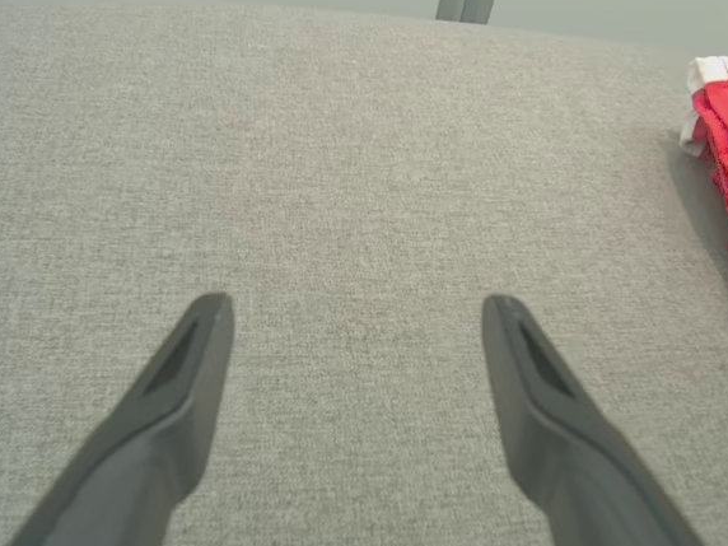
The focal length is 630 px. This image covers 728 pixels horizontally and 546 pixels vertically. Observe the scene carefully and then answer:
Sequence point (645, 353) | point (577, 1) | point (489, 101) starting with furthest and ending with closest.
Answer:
1. point (577, 1)
2. point (489, 101)
3. point (645, 353)

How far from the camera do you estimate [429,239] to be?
0.24 metres

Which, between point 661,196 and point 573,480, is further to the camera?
point 661,196

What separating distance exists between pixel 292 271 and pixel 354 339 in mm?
35

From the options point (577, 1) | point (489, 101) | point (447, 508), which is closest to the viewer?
point (447, 508)

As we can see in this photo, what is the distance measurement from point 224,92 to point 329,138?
2.37 inches

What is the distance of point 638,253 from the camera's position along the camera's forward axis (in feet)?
0.83

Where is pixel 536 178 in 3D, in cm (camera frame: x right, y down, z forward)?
(7.8, -4.2, 28.3)

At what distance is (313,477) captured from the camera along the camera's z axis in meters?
0.17

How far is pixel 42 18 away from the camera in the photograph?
33.2 centimetres

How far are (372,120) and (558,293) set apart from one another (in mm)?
125

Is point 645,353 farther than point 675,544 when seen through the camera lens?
Yes

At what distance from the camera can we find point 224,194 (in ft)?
0.79

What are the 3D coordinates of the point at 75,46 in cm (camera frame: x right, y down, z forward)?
(-14.6, -11.6, 31.2)

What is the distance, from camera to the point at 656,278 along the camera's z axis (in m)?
0.25

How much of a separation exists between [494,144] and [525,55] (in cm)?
12.5

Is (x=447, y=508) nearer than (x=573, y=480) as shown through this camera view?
No

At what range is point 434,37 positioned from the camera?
0.39m

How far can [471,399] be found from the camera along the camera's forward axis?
0.629ft

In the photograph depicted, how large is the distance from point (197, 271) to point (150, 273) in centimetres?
1.5

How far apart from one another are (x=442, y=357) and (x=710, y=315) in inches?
4.36

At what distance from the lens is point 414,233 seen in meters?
0.24

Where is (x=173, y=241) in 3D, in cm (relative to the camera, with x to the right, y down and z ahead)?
(-6.6, -1.1, 21.7)
